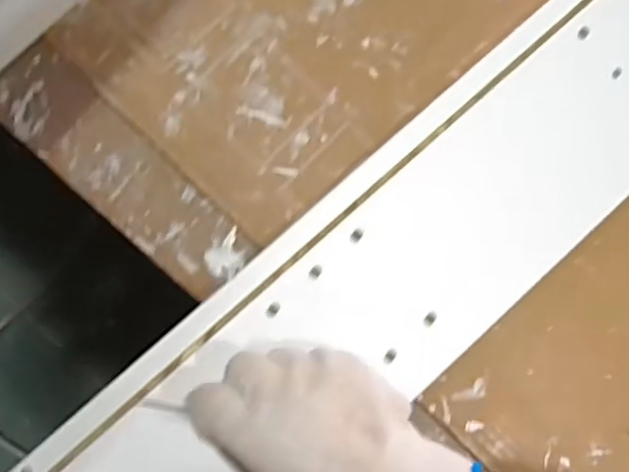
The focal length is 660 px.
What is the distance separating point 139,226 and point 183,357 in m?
0.081

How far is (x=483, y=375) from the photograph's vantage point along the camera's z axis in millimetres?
384

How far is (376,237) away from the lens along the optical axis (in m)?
0.379

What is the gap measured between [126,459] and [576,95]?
0.335 m

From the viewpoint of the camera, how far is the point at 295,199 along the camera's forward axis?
15.41 inches

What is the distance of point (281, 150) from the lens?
15.55 inches

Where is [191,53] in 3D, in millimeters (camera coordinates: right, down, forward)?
(-70, -103, 398)

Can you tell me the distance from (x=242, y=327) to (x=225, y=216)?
68 mm

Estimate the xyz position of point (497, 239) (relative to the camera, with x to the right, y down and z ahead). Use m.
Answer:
(0.108, 0.003, 0.382)

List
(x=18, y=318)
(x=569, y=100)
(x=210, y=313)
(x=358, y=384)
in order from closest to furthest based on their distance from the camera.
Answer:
(x=358, y=384) → (x=210, y=313) → (x=569, y=100) → (x=18, y=318)

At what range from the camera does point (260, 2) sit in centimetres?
40.6

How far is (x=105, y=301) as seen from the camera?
1166mm

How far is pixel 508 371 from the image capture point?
1.262ft

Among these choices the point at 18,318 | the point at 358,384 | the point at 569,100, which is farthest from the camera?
the point at 18,318

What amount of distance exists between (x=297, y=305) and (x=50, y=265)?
0.887 metres

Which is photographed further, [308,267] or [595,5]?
[595,5]

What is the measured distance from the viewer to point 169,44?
15.67 inches

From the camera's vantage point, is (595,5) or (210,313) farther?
(595,5)

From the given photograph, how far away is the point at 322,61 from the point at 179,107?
8.8 centimetres

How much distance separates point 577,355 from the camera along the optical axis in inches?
15.29

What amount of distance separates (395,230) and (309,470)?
0.153 metres

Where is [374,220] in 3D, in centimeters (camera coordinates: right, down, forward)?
(3.5, -0.8, 38.0)
